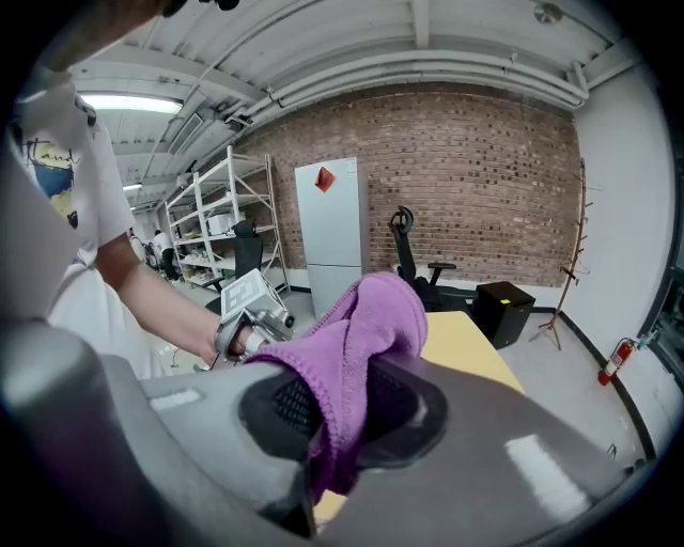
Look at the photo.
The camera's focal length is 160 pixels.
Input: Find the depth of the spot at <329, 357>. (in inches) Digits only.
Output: 3.5
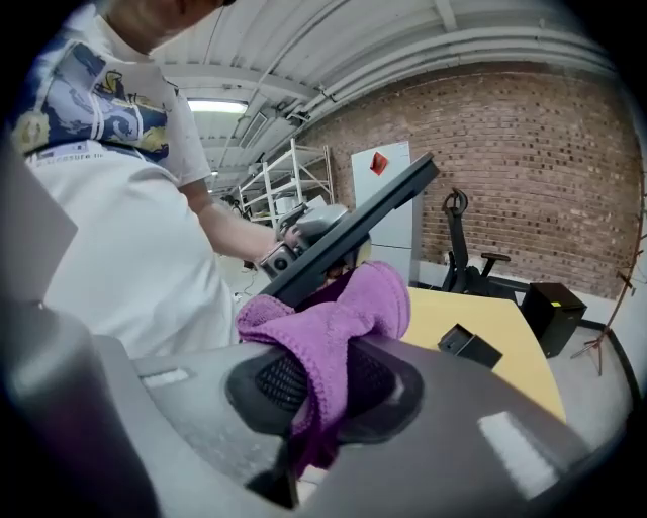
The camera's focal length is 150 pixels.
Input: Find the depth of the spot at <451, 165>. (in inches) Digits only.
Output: 40.8
